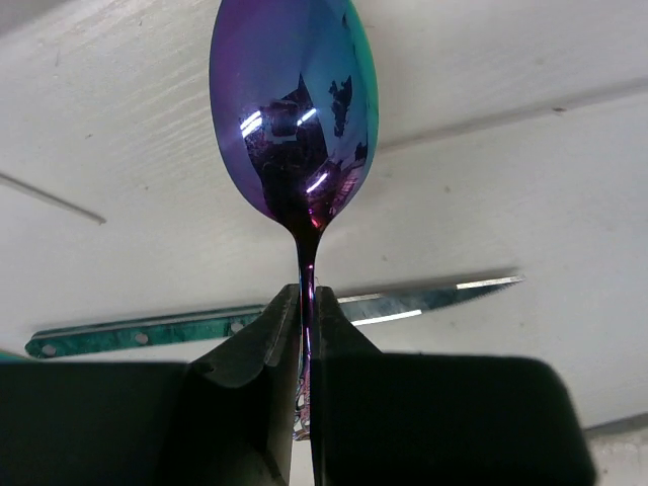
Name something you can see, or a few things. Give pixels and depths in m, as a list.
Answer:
- purple-iridescent spoon [294,111]: 0.105 m
- green-handled knife [132,332]: 0.184 m

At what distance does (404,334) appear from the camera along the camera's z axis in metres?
0.197

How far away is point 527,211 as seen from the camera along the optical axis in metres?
0.164

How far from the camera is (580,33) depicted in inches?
5.13

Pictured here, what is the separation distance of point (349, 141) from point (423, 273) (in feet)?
0.288

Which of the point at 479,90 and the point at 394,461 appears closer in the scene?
the point at 394,461

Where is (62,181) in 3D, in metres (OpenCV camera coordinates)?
(-0.099, -0.026, 0.150)

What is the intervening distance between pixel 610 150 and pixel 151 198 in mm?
180

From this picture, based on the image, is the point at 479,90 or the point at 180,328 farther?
the point at 180,328

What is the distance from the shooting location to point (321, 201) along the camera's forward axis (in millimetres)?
117

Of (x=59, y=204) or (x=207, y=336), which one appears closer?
(x=59, y=204)

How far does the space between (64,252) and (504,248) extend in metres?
0.190

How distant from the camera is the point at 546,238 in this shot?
0.562ft

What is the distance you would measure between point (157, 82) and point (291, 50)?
0.058m

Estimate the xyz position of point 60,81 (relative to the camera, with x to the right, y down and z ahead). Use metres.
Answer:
(-0.088, -0.057, 0.132)

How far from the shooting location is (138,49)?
12.8 cm

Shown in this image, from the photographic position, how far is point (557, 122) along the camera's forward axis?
0.145 m

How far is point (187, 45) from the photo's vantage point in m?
0.128
